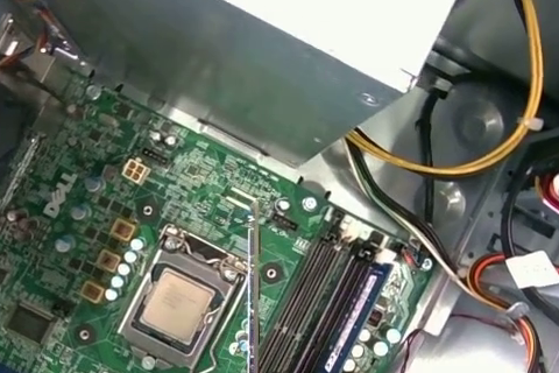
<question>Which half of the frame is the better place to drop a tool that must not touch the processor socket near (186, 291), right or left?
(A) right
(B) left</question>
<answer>(A)</answer>
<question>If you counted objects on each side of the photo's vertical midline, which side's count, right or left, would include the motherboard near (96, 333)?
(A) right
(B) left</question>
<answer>(B)</answer>
